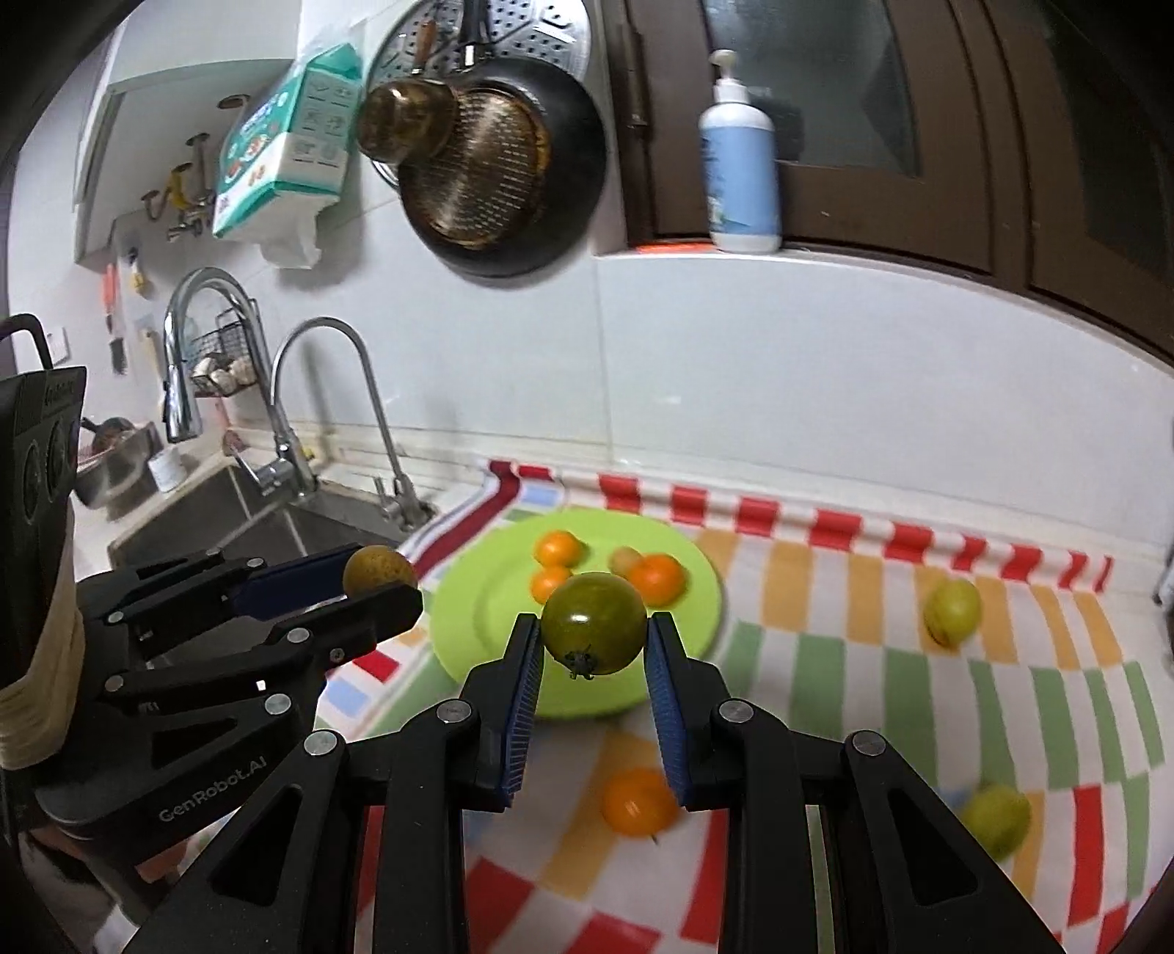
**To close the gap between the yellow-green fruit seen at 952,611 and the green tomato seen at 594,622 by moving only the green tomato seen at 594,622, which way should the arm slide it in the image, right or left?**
Right

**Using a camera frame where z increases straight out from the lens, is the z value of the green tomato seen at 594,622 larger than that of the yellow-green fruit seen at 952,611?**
No

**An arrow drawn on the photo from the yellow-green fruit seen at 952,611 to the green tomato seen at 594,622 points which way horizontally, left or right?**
Left

